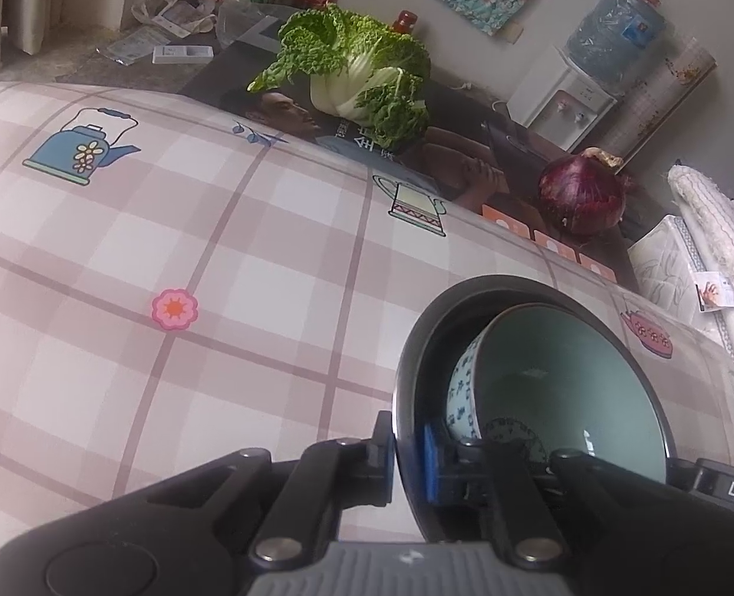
the spot at x=198, y=264 depth from viewpoint:
202 millimeters.
the spot at x=48, y=387 distance from viewpoint:
142 millimeters.
the spot at x=535, y=238 distance from viewpoint:
421 millimeters.
estimated depth of the spot at x=389, y=186:
302 millimeters.
the spot at x=362, y=244 depth estimate:
249 millimeters.
the spot at x=77, y=102 depth:
232 millimeters.
range the spot at x=389, y=186 to the spot at x=362, y=244:
74 millimeters.
the spot at x=694, y=191 distance to camera:
529 millimeters.
